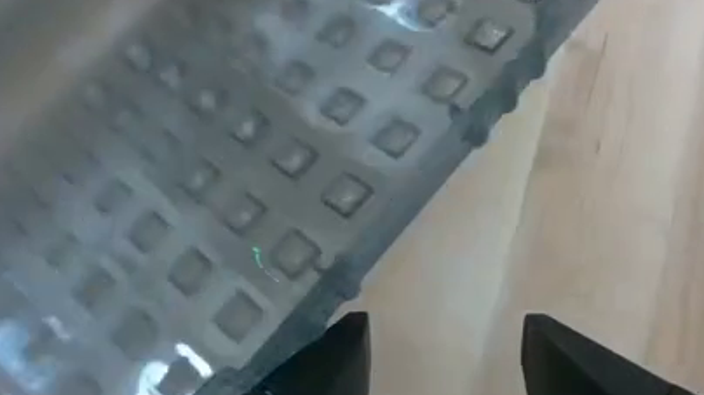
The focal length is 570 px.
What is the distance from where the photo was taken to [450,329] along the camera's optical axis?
0.151 meters

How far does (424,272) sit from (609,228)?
56 mm

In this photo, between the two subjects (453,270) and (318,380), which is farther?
(453,270)

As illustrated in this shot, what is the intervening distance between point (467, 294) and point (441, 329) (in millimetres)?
12

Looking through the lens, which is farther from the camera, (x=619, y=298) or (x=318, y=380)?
(x=619, y=298)

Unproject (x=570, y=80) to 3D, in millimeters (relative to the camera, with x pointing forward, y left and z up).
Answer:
(171, -67, 36)

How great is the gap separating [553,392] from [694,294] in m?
0.095

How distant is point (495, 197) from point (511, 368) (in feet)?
0.158

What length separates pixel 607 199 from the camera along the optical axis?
0.160m

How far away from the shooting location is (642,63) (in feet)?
0.567

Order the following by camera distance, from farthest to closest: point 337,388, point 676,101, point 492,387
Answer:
point 676,101, point 492,387, point 337,388

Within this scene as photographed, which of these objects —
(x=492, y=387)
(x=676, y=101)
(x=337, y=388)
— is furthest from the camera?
(x=676, y=101)

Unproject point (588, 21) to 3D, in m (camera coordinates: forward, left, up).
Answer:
(0.177, -0.075, 0.056)

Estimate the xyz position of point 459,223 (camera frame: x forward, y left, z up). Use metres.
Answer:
(0.159, -0.031, -0.008)

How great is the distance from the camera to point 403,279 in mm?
155

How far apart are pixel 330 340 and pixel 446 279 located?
7.0cm

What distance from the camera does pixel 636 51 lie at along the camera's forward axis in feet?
0.571

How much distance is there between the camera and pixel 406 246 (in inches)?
6.19

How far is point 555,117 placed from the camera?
0.168 metres

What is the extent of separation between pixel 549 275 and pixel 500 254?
0.59 inches

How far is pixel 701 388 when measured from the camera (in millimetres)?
145

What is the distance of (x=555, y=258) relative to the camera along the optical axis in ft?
0.511
